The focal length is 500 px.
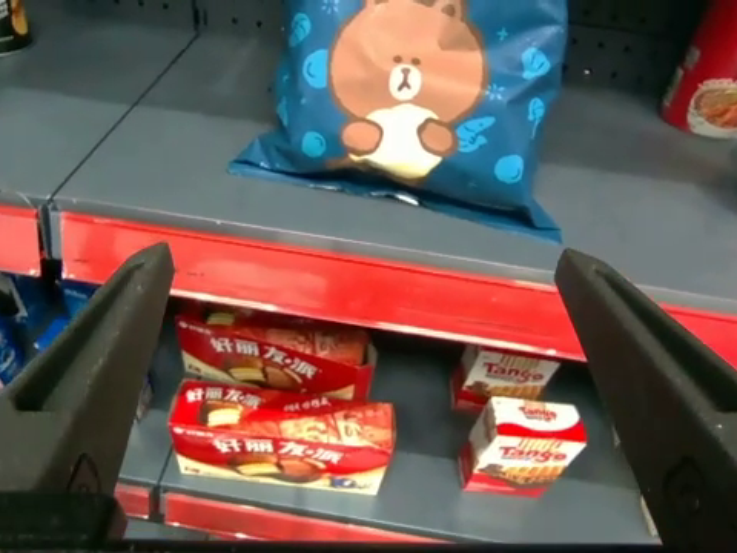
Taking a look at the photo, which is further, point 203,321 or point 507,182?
point 203,321

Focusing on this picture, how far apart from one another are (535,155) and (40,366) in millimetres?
301

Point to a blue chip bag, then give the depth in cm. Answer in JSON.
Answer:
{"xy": [412, 92], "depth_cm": 28.8}

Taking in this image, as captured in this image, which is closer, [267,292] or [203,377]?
[267,292]

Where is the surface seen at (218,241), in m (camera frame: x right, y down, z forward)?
(-0.085, -0.020, 0.282)

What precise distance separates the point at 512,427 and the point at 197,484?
366mm

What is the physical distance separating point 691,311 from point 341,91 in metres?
0.234

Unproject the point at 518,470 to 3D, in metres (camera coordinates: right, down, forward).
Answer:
(0.167, 0.219, 0.588)

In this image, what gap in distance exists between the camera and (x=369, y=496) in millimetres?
606

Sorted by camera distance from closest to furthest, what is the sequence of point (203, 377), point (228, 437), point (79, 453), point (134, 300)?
point (79, 453)
point (134, 300)
point (228, 437)
point (203, 377)

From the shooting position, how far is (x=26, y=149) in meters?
0.314

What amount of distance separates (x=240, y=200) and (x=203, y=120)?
10.3 cm

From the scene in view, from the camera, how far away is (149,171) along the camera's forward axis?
31.6 centimetres

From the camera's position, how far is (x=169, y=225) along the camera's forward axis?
291 millimetres

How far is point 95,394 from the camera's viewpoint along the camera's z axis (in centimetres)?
7.8

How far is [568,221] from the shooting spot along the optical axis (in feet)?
1.117

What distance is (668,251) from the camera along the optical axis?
331 millimetres

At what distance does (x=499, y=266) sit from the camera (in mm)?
303
